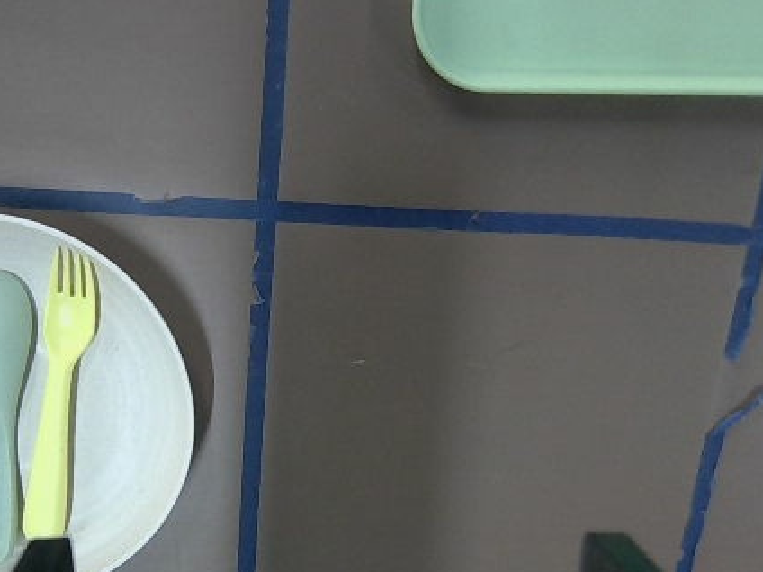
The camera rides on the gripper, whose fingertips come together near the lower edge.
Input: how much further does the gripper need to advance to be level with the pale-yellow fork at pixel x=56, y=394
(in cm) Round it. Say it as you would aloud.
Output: Twenty-six centimetres.
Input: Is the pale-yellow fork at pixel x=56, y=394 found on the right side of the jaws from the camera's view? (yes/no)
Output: No.
